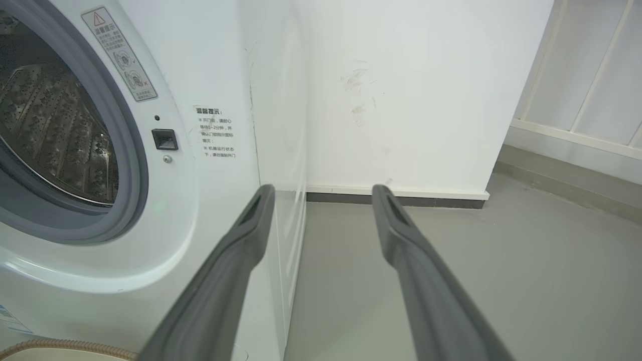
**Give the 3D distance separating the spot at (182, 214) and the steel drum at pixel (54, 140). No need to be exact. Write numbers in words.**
fifty-one centimetres

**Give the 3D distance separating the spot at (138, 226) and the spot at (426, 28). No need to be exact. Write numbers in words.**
eighty-three centimetres

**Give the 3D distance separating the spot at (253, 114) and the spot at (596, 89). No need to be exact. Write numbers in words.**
one hundred fifty-seven centimetres

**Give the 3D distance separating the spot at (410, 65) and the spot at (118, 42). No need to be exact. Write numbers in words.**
seventy-four centimetres

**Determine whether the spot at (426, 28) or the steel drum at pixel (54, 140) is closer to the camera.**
the steel drum at pixel (54, 140)

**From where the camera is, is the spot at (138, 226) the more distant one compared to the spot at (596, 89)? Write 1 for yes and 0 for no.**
0

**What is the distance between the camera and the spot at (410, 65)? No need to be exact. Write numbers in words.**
seventy-five centimetres

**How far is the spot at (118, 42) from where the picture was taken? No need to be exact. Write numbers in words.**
twenty-one centimetres

